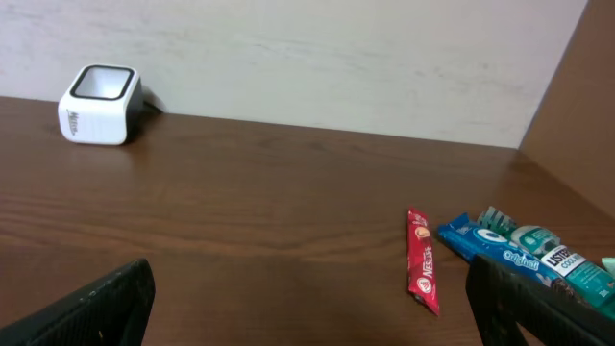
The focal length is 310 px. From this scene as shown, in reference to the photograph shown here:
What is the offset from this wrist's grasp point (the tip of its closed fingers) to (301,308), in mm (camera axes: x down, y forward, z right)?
(86, 182, -3)

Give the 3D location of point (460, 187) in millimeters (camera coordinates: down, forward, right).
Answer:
(26, 499, 251)

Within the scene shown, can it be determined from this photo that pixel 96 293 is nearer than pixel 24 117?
Yes

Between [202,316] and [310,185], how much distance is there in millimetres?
232

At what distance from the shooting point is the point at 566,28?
1.808 feet

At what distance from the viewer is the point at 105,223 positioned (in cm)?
33.2

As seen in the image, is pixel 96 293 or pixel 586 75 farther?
pixel 586 75

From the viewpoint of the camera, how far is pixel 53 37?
505 mm

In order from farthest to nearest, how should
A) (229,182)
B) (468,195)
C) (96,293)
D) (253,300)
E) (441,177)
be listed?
(441,177)
(468,195)
(229,182)
(253,300)
(96,293)

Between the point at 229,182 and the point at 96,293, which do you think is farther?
the point at 229,182

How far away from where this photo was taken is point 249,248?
0.329 m

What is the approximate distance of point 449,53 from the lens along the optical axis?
1.840 feet

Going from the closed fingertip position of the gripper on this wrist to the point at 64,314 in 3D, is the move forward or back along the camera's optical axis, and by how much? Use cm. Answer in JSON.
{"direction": "back", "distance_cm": 3.0}

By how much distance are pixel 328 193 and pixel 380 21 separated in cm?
31.4

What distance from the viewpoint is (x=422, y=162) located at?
0.554 m

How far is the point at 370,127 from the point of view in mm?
626

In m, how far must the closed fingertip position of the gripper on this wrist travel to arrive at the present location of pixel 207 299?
0.210

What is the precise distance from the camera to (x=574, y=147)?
550mm

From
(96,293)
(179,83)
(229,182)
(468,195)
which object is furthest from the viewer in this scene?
(179,83)

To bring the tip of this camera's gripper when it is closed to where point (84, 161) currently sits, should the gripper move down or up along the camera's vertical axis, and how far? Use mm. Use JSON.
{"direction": "up", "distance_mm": 48}

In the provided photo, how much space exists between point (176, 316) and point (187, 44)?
0.440m

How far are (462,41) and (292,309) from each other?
0.536 m

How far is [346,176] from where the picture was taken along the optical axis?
1.572 ft

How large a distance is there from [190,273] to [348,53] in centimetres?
43.9

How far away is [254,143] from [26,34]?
405mm

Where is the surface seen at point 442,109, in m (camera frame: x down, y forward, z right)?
(-0.124, 0.616, 0.273)

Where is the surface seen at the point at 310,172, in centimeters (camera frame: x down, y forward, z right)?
(0.1, 47.6, 0.9)
